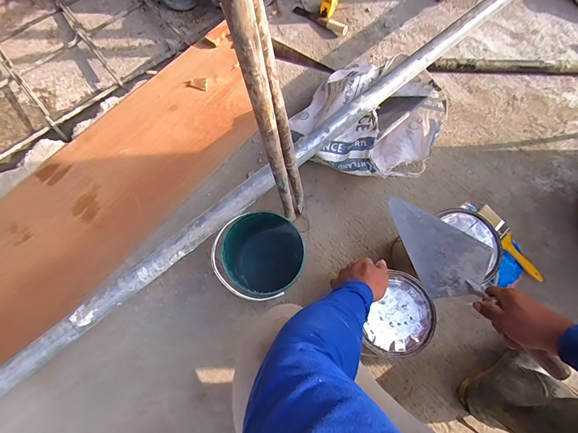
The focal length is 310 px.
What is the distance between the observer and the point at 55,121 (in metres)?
1.10

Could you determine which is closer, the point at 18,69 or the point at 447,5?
the point at 447,5

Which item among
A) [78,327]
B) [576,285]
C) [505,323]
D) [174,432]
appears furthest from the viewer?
[576,285]

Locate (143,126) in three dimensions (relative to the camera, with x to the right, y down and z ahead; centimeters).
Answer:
(-43.2, -26.9, 92.1)

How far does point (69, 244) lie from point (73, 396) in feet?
1.22

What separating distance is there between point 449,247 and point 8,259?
3.512ft

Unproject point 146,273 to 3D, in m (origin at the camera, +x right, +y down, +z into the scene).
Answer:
(-0.283, 0.113, 0.614)

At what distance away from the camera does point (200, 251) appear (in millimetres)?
828

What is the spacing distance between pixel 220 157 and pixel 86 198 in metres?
0.38

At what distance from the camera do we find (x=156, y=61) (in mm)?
1165

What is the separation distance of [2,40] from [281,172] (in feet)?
4.55

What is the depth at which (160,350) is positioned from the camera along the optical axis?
0.76 meters

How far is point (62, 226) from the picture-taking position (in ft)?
2.74

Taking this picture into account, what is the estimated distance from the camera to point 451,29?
0.71 m

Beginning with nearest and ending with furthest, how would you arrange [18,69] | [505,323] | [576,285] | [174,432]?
[505,323] < [174,432] < [576,285] < [18,69]

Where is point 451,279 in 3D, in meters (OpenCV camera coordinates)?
(0.316, 0.123, 0.603)

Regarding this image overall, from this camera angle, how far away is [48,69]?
1.16 m

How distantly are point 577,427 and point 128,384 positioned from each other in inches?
34.84

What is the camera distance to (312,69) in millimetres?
962

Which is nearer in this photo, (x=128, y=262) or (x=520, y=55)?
(x=128, y=262)

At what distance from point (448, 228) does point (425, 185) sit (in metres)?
0.29

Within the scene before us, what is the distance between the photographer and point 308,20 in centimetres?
100.0

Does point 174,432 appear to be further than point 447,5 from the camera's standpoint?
No
